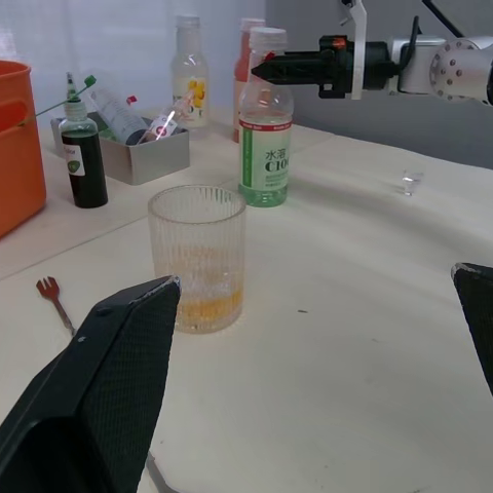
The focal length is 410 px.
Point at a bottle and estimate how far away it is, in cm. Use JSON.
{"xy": [78, 128], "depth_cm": 43.2}
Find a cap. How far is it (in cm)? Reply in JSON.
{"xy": [272, 38], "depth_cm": 41.4}
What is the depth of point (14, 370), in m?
0.262
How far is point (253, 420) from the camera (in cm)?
24.3
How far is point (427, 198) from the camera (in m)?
0.564
